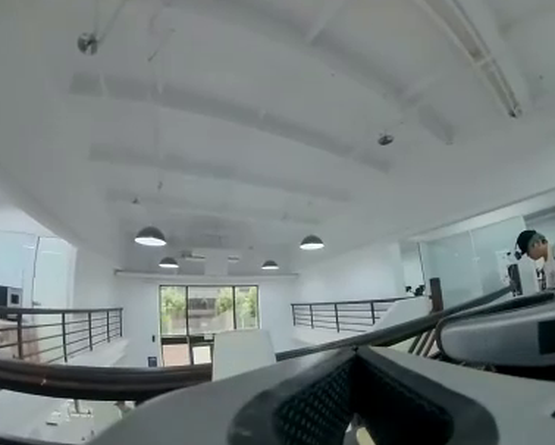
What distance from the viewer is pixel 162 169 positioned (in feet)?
15.09

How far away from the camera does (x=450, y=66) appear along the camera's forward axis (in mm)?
1954

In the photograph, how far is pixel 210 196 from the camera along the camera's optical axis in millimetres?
5600

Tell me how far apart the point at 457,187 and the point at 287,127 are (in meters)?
3.27

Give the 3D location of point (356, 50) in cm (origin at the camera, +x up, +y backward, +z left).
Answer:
(207.2, -218.6, -77.9)

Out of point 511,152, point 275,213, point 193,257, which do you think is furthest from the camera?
point 193,257

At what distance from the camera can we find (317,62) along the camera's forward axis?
2.37 metres

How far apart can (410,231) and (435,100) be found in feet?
8.73

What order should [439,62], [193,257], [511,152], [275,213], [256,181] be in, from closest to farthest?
[439,62] < [511,152] < [256,181] < [275,213] < [193,257]

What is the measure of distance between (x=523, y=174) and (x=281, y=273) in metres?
7.64

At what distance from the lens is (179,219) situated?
640.6cm

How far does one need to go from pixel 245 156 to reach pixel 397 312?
4.02 metres

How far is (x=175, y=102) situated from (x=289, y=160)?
231.9 centimetres

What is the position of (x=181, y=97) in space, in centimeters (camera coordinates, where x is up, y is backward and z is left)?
(183.3, -320.1, 150.9)

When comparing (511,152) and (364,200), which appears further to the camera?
(364,200)

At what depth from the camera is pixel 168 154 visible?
14.188 ft

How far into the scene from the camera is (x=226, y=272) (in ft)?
25.24

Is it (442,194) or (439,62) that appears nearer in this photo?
(439,62)

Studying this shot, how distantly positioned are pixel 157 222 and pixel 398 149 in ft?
21.28

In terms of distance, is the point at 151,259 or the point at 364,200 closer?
the point at 364,200

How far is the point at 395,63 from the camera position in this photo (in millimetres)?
2212

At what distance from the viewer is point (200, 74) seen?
2819 mm

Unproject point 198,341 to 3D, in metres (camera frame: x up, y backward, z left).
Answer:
(-4.381, -8.013, 3.190)
